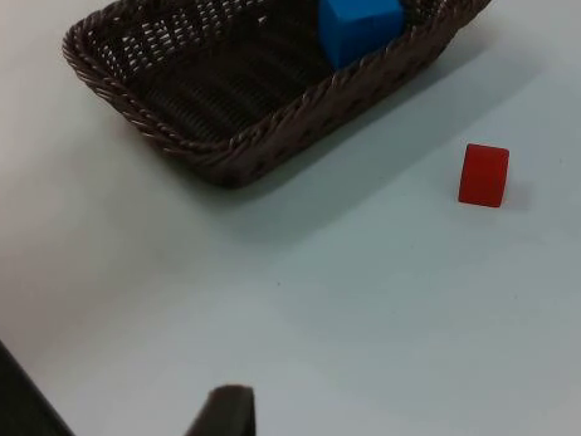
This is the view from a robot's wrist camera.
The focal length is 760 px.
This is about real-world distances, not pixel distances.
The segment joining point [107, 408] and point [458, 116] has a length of 33.2 centimetres.
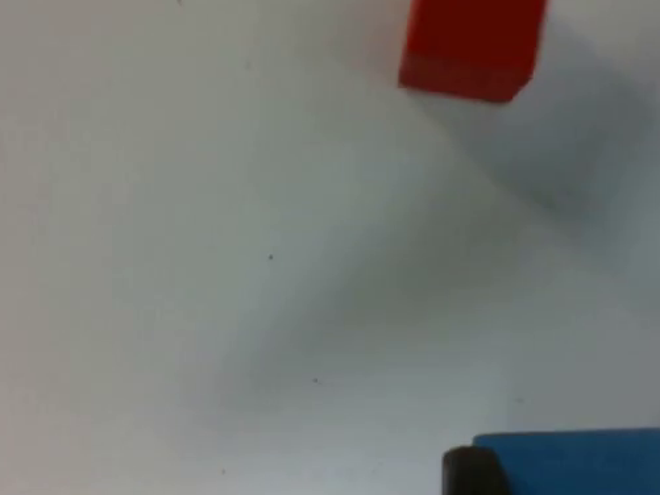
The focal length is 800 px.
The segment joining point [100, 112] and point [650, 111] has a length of 13.5 centimetres.
